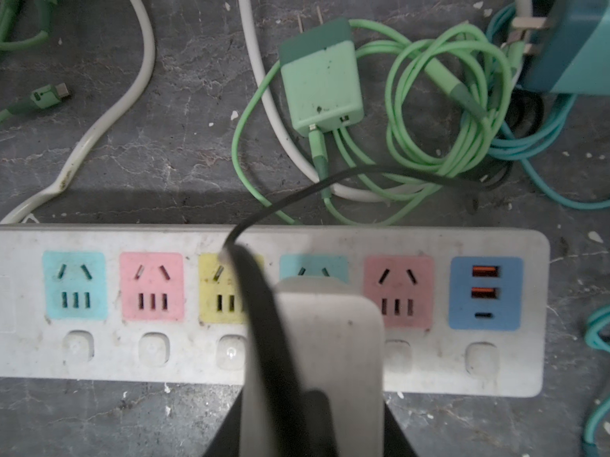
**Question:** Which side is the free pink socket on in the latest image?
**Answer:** right

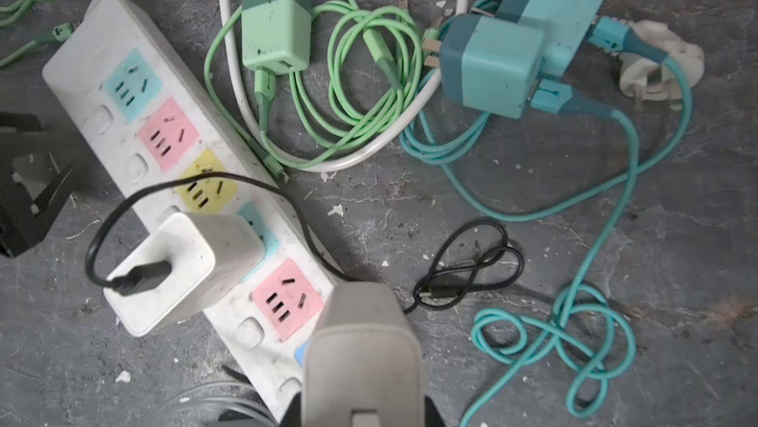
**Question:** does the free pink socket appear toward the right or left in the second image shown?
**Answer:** left

